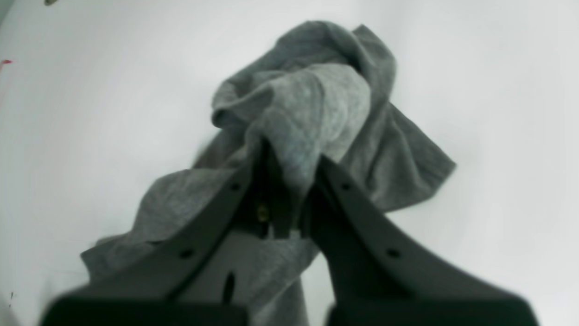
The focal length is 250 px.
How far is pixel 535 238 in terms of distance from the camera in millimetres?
190

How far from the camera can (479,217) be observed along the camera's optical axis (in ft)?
0.66

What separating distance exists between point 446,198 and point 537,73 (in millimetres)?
136

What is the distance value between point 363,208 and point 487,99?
22.3 cm

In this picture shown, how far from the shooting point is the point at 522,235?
19.3 centimetres

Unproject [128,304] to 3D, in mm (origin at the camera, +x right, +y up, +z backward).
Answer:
(-24, -21, -38)

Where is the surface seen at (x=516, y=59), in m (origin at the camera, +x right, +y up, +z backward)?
(0.202, 0.093, -0.222)

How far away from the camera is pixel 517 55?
0.22 meters

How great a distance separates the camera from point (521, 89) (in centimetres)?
21.5

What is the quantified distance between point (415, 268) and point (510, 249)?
0.20 metres

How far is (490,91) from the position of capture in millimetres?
221

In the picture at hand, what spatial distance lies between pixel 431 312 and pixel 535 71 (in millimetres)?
281

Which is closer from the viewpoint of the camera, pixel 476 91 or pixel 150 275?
pixel 150 275

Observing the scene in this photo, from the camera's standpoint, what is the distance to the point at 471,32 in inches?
9.38

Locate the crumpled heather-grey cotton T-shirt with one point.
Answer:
[314,111]

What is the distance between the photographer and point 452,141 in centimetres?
21.9
